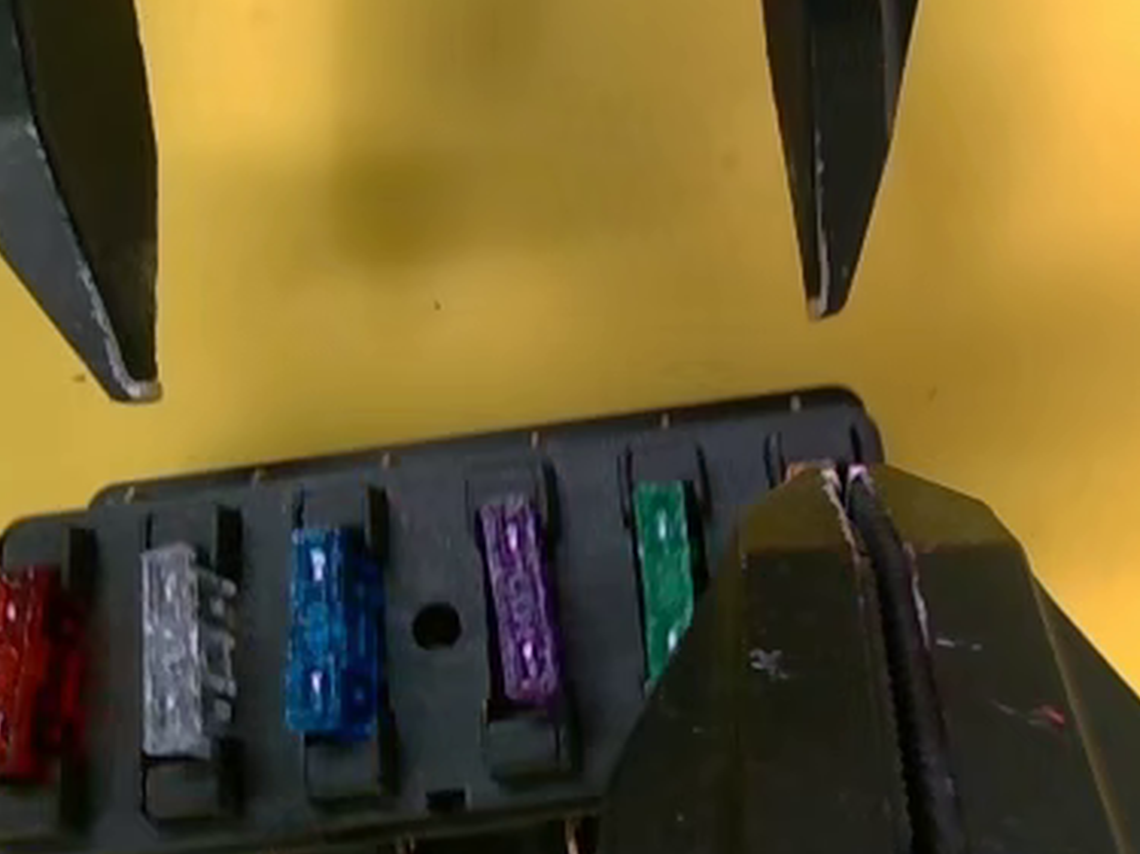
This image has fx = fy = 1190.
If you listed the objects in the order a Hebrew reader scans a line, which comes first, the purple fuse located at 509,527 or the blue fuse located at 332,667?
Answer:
the purple fuse
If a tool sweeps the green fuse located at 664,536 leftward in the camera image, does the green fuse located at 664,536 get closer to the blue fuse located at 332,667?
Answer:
yes
